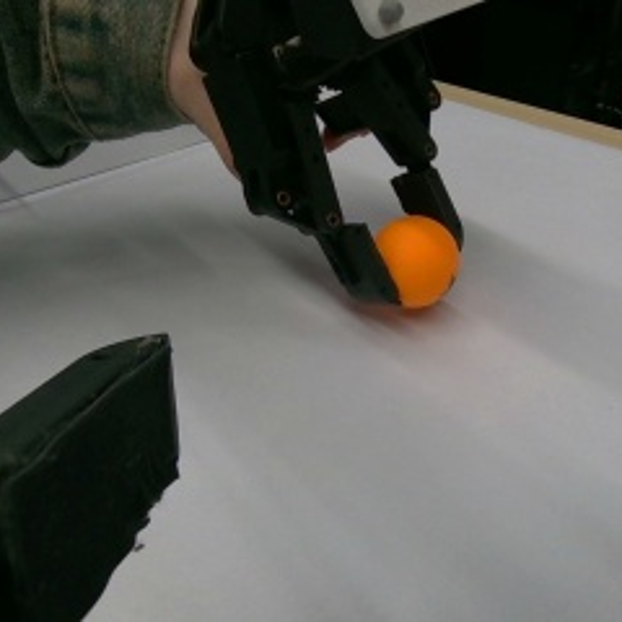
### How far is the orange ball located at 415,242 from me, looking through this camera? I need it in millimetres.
235 mm

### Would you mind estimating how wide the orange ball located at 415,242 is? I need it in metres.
0.032 m

